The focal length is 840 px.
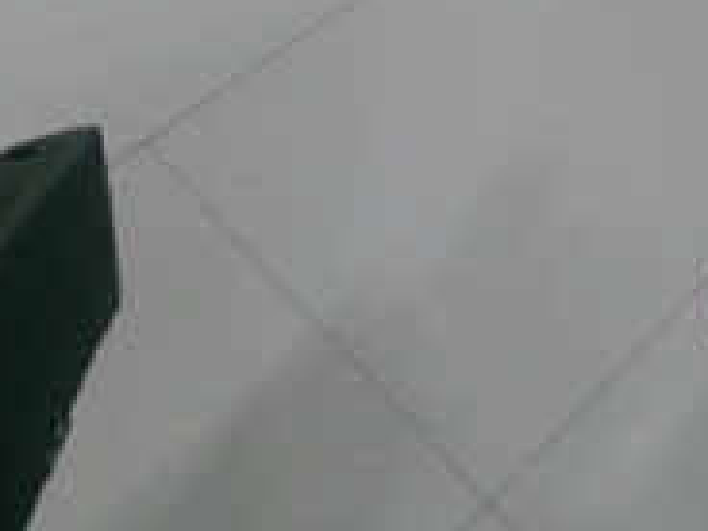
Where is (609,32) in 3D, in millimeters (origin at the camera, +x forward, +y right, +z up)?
(177, 55, 50)

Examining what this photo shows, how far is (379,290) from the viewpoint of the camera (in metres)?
0.151

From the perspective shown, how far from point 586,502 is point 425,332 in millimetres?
39

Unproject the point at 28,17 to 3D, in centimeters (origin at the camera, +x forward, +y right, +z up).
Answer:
(17.6, -6.8, 5.2)

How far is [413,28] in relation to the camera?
177 mm

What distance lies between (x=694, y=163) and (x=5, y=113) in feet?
0.448

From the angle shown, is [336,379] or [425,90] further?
[425,90]

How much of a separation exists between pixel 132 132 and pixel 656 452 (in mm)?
113

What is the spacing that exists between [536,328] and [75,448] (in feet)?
0.266

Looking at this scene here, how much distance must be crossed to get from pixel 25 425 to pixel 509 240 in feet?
0.323

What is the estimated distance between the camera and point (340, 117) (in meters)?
0.167

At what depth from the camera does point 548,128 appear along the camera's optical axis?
166mm

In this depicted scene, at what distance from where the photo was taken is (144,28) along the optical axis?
176 mm

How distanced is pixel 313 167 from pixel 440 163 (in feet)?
0.081

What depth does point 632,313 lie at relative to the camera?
0.492 feet

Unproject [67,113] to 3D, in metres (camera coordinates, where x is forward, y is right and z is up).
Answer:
(0.166, -0.057, 0.030)

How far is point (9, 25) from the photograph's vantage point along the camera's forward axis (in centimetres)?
17.6

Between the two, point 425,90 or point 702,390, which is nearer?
point 702,390

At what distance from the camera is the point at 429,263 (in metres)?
0.154

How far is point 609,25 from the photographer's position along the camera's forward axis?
0.177 metres
